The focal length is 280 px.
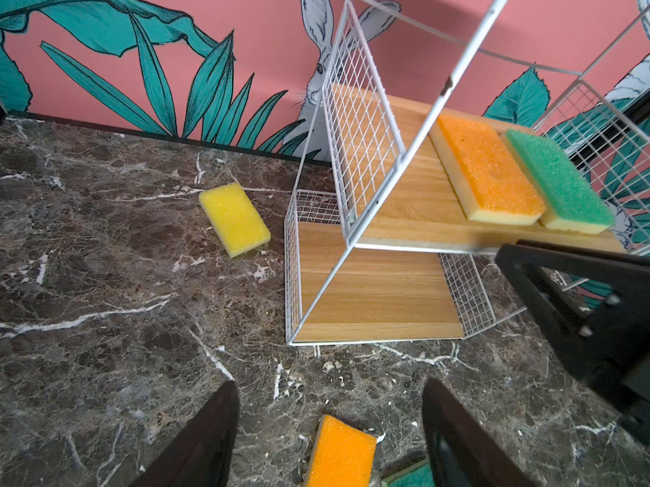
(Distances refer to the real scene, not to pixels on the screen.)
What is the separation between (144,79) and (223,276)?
0.34m

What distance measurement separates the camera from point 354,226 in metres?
0.19

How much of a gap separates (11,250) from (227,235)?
255mm

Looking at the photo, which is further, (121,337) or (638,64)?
(638,64)

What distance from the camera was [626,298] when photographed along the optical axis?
13.8 cm

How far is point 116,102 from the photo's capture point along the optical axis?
0.48m

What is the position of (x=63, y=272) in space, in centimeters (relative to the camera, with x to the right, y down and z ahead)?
(-33.0, 3.4, 35.7)

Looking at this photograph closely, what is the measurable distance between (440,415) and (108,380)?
375mm

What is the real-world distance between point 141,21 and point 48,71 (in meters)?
0.18

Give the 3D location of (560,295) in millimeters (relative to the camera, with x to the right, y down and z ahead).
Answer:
(162, 33, 189)

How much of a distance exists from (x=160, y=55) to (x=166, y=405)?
46.5cm

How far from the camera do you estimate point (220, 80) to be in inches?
18.53

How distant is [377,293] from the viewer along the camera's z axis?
45.8 centimetres

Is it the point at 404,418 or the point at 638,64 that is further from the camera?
the point at 638,64

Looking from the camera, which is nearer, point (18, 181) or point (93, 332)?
point (93, 332)

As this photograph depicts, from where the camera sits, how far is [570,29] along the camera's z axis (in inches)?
18.37

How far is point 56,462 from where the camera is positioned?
27.6 cm

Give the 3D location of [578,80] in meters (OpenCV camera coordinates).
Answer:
(0.304, -0.183, 0.323)

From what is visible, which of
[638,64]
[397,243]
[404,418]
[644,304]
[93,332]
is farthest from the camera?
[638,64]

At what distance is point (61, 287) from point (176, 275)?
12.5 centimetres

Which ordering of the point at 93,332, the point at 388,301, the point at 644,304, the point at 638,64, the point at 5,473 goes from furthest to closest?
the point at 638,64 > the point at 388,301 > the point at 93,332 > the point at 5,473 > the point at 644,304

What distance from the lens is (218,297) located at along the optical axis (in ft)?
1.30

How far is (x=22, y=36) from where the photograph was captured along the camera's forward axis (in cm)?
39.3
